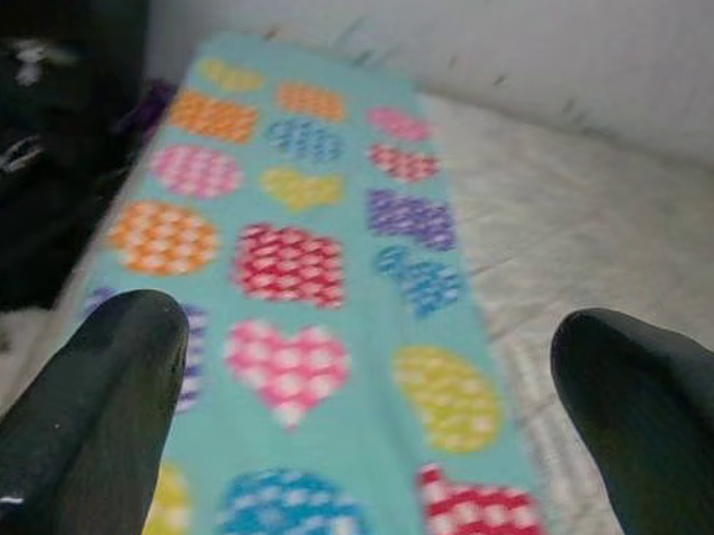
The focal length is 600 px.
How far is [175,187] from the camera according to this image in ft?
2.54

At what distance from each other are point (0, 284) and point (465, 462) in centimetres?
86.7

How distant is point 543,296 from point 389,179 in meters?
0.31

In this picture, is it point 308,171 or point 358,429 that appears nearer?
point 358,429

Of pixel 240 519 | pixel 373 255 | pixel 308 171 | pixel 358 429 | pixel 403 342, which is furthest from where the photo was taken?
pixel 308 171

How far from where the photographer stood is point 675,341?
0.09m

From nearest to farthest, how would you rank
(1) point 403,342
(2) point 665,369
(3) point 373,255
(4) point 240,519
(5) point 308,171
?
(2) point 665,369 < (4) point 240,519 < (1) point 403,342 < (3) point 373,255 < (5) point 308,171

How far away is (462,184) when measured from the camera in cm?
106.1

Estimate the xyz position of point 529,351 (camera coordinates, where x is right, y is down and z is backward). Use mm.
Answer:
(213, 105, -739)

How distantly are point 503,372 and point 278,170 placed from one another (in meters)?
0.44

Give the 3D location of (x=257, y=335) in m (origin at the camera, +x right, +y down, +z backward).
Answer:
(-0.103, 0.071, -0.608)

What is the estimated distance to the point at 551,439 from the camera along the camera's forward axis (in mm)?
628

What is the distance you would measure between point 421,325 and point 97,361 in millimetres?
643

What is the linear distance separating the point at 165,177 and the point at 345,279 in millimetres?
282

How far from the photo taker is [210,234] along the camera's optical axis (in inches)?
28.35

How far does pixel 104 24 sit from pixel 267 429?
827 mm

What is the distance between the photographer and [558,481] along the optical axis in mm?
585

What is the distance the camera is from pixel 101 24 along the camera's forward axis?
995mm

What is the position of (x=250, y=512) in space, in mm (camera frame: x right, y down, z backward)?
(-83, 191, -451)

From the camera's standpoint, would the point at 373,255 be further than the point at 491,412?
Yes

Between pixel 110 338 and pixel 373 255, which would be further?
pixel 373 255

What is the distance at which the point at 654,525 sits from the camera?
7.4cm

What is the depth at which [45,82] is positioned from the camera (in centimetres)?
100.8
